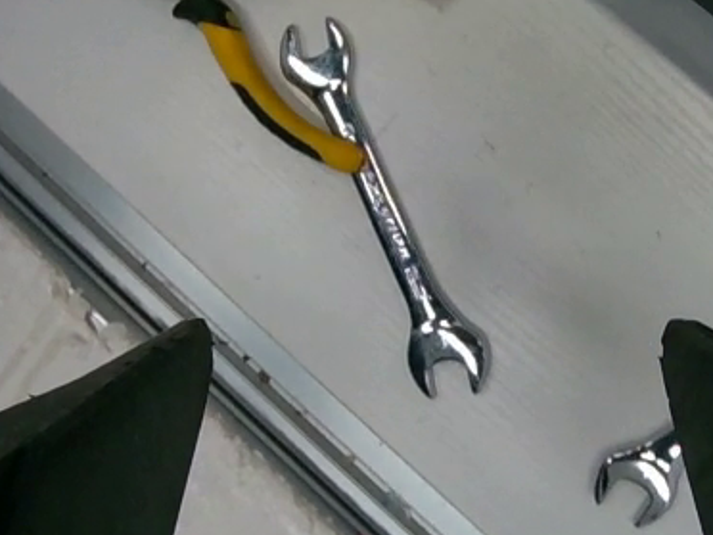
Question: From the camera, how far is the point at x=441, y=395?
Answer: 29.4 centimetres

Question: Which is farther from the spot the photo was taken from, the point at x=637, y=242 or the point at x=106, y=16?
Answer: the point at x=106, y=16

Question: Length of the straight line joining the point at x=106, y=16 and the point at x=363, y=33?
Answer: 11.0 centimetres

